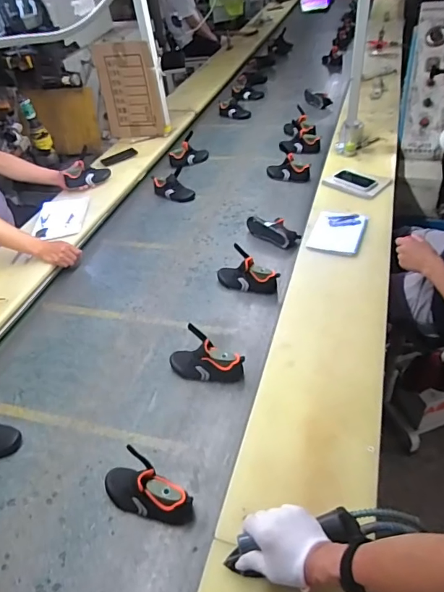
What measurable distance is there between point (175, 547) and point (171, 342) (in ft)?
1.665

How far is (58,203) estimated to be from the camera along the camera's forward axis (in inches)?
67.16

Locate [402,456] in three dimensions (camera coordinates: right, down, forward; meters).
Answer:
(0.653, 0.580, 1.547)

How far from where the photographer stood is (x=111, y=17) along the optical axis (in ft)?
7.957

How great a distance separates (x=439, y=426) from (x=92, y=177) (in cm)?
166.0

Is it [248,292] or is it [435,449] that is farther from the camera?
[435,449]

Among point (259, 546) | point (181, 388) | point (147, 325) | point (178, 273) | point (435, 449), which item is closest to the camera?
point (259, 546)

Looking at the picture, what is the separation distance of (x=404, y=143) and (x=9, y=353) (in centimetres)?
182.9

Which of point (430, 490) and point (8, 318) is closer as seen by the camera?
point (8, 318)

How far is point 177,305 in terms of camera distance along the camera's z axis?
128.2 centimetres

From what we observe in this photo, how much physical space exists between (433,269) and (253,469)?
28.07 inches

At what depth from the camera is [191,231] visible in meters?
1.600

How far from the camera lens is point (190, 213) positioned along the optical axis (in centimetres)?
171.8

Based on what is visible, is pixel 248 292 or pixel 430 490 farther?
pixel 430 490

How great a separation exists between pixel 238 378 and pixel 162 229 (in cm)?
77.1

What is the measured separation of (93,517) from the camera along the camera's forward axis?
33.25 inches

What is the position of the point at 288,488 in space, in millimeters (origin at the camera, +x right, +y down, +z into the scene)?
(128, 368, 819)

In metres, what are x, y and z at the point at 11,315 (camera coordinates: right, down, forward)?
(-0.633, 0.058, 1.284)

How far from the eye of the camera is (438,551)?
1.354 feet

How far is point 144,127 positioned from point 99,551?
6.423ft

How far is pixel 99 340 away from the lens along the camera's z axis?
1.213 metres

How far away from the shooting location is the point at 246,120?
237.5 centimetres

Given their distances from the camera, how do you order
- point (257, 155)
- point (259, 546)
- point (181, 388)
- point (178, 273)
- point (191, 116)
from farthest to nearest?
1. point (191, 116)
2. point (257, 155)
3. point (178, 273)
4. point (181, 388)
5. point (259, 546)
